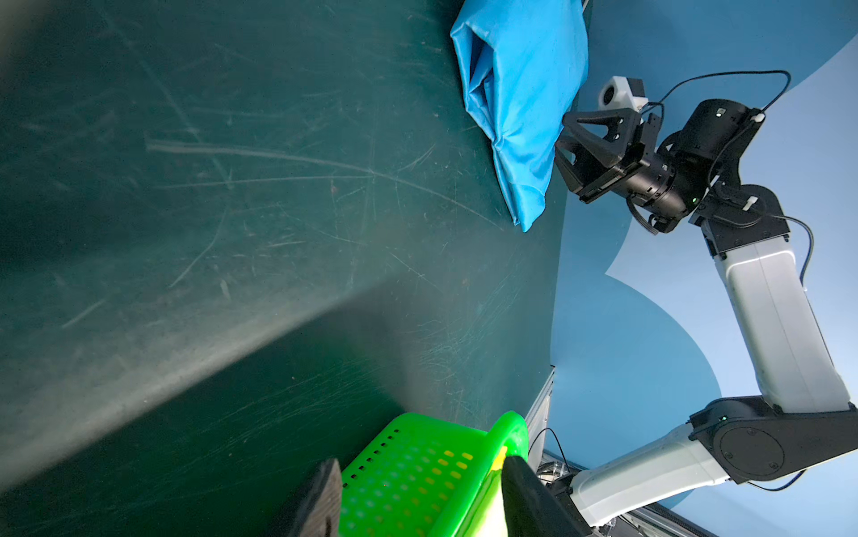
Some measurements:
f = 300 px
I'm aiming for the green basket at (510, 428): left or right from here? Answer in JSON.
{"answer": "right"}
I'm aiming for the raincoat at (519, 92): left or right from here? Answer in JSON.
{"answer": "right"}
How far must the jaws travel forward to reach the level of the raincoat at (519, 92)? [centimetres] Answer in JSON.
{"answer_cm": 24.8}
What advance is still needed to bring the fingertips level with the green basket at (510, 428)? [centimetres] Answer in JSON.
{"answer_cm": 7.7}
